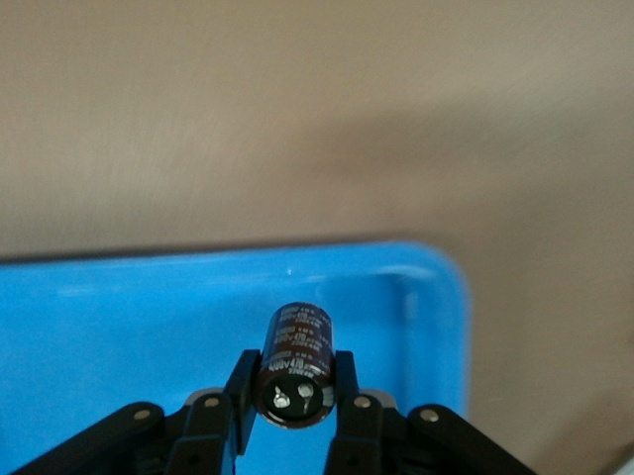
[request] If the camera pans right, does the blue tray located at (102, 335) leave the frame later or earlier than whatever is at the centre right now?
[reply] earlier
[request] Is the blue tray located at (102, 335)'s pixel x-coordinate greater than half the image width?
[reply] no
